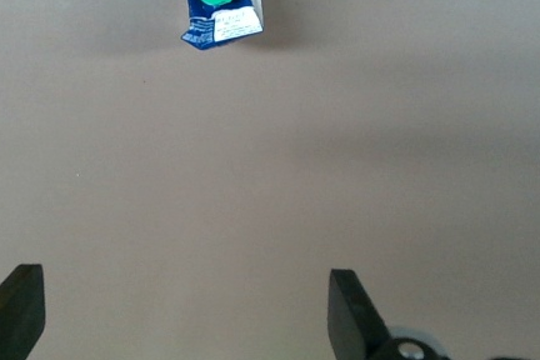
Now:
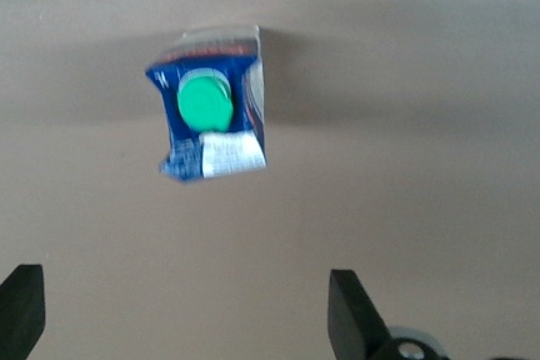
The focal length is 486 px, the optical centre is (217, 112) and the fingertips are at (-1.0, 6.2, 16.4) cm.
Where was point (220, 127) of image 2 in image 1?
[228, 0]
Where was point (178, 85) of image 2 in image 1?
out of view
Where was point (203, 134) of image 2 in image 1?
[214, 11]
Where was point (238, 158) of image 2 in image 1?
[241, 27]
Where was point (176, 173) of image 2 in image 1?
[194, 41]
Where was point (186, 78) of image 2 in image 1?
out of view
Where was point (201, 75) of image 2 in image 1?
out of view
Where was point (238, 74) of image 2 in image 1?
out of view
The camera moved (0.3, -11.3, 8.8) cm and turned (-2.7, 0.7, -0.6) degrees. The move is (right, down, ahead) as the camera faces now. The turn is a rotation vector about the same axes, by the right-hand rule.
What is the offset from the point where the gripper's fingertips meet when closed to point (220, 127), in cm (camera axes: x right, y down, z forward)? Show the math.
Match in image 1: (228, 0)
Lens distortion: small
Corrected for the turn = (228, 0) rotated by (2.7, -0.7, 0.6) degrees = (223, -24)
Disparity in y = -24 − 127 = -151 px
Pixels from centre = -24 − 112 = -136 px
Depth = (focal length × move down − pixels from centre × move ahead) / disparity = (486 × (-11.3) − (-136) × 8.8) / (-151) = (-5491.8 − (-1196.8)) / (-151) = -4295 / (-151) = 28.4 cm
Right of the camera = (x − centre x) × depth / focal length = (220 − 217) × 28.4 / 486 = 0.2 cm
Down from the camera = (y − centre y) × depth / focal length = (127 − 112) × 28.4 / 486 = 0.9 cm
From the fingertips = (right, down, depth) − fingertips = (0.2, 0.9, 28.4) − (-1.0, 6.2, 16.4) = (1.2, -5.3, 12.0) cm
Between the fingers? no
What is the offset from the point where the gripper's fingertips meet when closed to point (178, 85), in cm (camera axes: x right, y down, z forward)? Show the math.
Match in image 1: out of view, so can't triangulate
Depth by eye ≈ 29.4 cm
Right of the camera = (x − centre x) × depth / focal length = (178 − 217) × 29.4 / 486 = -2.4 cm
Down from the camera = (y − centre y) × depth / focal length = (85 − 112) × 29.4 / 486 = -1.6 cm
From the fingertips = (right, down, depth) − fingertips = (-2.4, -1.6, 29.4) − (-1.0, 6.2, 16.4) = (-1.4, -7.8, 13.0) cm
Between the fingers? no
